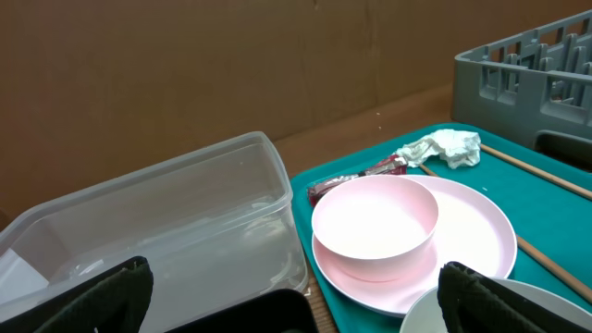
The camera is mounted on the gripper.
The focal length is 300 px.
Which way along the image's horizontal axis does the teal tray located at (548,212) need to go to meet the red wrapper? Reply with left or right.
Left
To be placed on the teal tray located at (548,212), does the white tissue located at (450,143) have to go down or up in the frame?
Down
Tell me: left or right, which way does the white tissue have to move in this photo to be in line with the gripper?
Left
